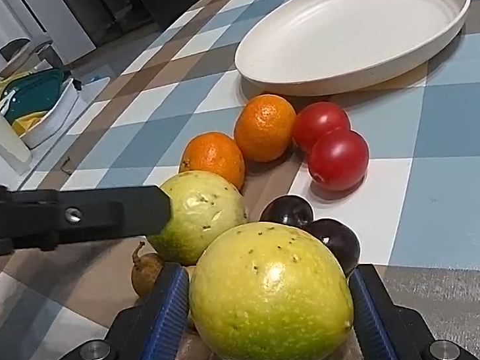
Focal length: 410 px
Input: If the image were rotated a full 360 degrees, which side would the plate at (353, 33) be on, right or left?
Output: right
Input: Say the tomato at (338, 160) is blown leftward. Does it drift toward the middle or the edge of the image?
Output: the middle
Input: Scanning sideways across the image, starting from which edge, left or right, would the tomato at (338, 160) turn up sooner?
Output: right
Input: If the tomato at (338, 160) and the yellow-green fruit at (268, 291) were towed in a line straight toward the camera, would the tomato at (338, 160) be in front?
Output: no
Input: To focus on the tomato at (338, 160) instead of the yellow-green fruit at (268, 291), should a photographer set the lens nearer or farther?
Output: farther
